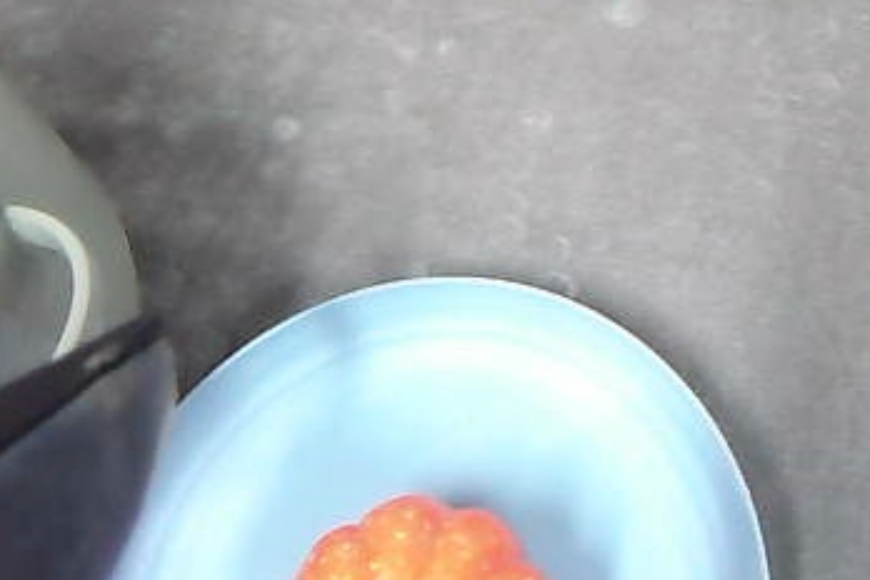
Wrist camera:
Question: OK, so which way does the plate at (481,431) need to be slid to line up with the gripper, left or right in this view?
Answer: right

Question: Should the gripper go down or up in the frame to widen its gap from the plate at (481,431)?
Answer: up

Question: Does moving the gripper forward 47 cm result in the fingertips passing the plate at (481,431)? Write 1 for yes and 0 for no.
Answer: 1

